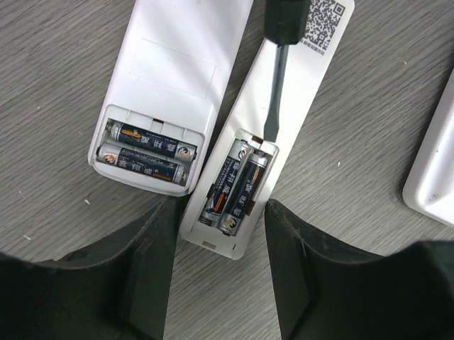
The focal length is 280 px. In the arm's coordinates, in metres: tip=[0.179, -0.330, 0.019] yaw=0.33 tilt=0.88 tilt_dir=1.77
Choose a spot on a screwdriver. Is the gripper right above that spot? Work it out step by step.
Screwdriver: pixel (286, 15)
Going straight down, the gripper lands at: (221, 205)
Offset right in the picture ≈ 0.010 m
Offset up in the picture ≈ 0.065 m
Picture right, in the arm's axes = (cos(yaw), sin(yaw)) = (cos(0.33), sin(0.33)) = (0.946, 0.324)
Picture up, in the arm's axes = (-sin(yaw), cos(yaw)) = (-0.324, 0.946)
Move = offset right × picture right + offset up × picture up = 0.010 × (0.946, 0.324) + 0.065 × (-0.324, 0.946) = (-0.012, 0.065) m
Target = tip + move = (0.179, -0.330) + (-0.012, 0.065) = (0.167, -0.265) m
Length of the move = √((-0.012)² + 0.065²) = 0.066 m
Lined up (within 0.02 m)? 0.066 ≥ 0.02, so no
